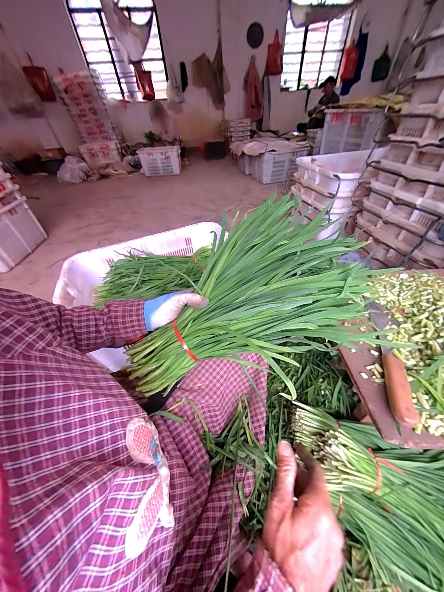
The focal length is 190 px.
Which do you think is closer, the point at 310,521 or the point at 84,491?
the point at 84,491

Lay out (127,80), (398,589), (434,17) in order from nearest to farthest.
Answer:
1. (398,589)
2. (434,17)
3. (127,80)

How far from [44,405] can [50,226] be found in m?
1.834

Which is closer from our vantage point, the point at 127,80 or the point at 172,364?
the point at 172,364

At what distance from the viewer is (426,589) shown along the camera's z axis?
0.375 m

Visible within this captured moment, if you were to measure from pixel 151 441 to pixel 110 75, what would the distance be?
2.876 m

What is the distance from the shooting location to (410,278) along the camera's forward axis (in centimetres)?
53.8

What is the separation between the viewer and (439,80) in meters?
0.584

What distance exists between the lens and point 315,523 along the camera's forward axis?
0.603 feet

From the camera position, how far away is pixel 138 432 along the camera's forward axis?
224 millimetres

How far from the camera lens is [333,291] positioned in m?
0.298

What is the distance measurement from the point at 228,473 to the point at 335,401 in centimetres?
42.3

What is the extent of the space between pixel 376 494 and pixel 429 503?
10.6 centimetres

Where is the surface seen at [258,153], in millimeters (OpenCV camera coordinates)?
(410, -1607, 2195)

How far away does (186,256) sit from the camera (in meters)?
0.928

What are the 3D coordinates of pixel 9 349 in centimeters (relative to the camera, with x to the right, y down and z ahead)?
(-18.9, 4.8, 17.3)

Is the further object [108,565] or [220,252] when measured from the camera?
[220,252]

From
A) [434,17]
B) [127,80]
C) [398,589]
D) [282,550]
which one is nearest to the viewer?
[282,550]

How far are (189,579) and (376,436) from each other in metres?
0.509

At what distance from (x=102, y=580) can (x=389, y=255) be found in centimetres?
107.7

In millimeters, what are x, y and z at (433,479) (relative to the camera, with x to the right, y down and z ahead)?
(470, 408, 431)

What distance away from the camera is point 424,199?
639 mm

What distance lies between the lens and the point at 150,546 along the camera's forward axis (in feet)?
0.633
